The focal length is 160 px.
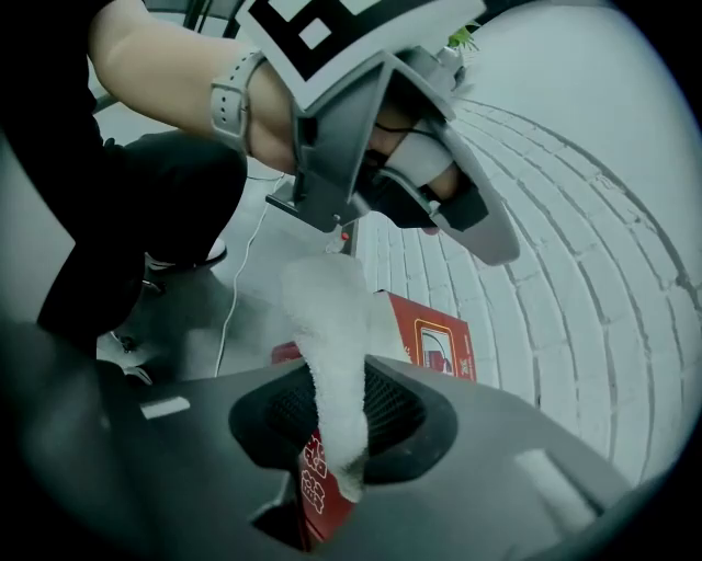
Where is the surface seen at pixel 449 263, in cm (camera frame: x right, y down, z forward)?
(24.6, -3.1, 37.3)

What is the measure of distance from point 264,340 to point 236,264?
32.8 centimetres

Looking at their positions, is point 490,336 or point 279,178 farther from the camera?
point 279,178

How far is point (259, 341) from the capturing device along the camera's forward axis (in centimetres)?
54.2

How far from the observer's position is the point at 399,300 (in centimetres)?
17.3

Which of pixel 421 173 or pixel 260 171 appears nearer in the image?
pixel 421 173

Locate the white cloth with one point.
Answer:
[327,323]

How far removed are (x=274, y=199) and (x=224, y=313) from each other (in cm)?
59.6

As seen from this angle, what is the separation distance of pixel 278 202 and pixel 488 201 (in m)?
0.13

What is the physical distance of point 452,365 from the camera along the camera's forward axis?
17.0 cm

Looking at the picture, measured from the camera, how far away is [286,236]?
0.79 metres

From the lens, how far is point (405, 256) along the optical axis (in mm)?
521

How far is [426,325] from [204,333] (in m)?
0.67

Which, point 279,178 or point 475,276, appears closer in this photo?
point 475,276

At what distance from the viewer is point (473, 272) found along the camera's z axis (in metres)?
0.31

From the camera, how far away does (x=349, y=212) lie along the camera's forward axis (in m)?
0.10

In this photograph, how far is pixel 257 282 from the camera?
0.62 metres

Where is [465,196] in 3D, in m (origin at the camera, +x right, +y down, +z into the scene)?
(0.048, -0.033, 0.056)
